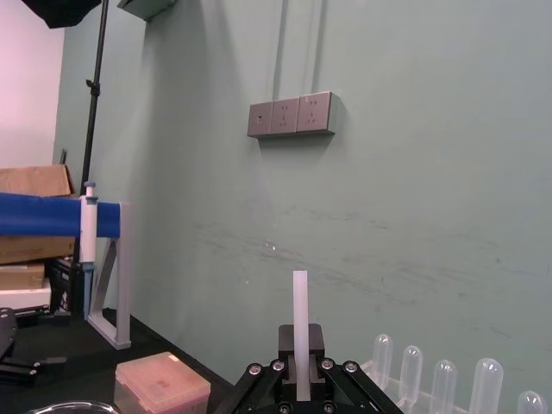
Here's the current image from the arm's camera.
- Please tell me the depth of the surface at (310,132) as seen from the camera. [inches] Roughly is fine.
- Roughly 32 inches
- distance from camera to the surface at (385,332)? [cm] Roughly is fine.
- Roughly 67 centimeters
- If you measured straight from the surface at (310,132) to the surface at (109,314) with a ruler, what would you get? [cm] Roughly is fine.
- Roughly 64 centimeters
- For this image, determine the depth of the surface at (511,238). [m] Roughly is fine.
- Roughly 0.54 meters
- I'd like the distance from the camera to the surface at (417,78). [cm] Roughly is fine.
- Roughly 66 centimeters
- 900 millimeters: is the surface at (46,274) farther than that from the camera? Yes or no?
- Yes
